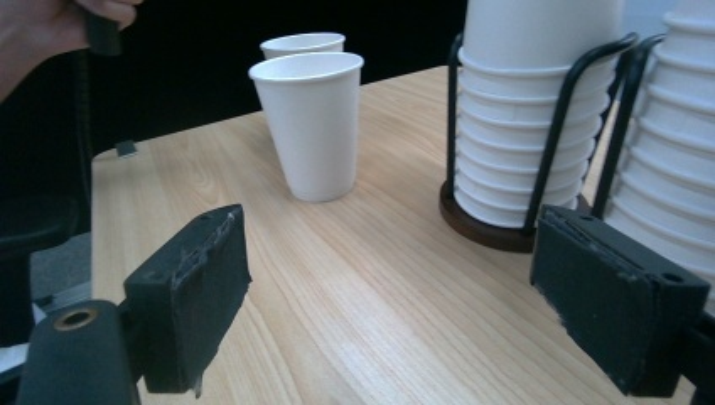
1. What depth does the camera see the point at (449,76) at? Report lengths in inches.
9.7 in.
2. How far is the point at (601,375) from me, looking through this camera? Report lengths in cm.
17.2 cm.
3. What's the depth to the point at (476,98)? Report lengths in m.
0.220 m.
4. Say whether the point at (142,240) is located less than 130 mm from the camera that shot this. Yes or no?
No.
